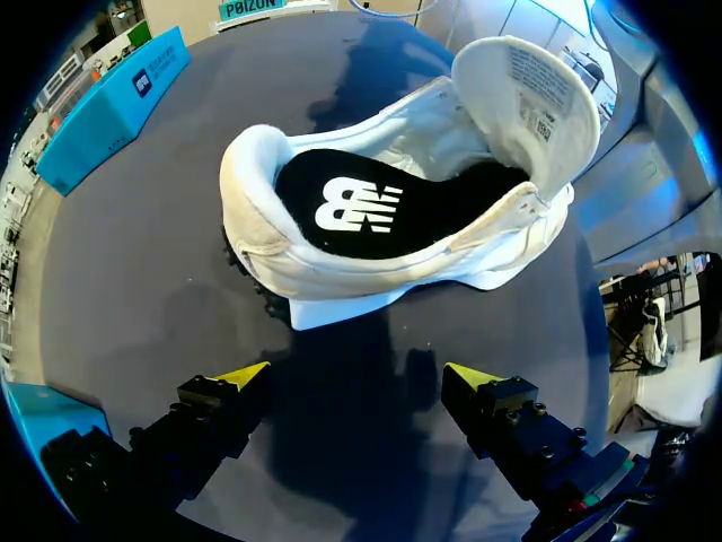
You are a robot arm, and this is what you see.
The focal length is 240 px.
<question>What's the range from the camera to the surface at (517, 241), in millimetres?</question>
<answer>132 mm, roughly.</answer>
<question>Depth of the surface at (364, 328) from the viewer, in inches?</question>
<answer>Estimated at 6.6 in.</answer>
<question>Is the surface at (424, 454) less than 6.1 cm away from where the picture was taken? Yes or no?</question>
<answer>no</answer>
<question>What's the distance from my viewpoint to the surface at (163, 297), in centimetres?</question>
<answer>Its depth is about 15.8 cm.</answer>
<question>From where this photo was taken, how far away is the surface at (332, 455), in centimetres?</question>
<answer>Somewhere near 13.9 cm.</answer>
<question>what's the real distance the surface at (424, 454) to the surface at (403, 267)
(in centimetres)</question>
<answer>roughly 15.4 cm</answer>
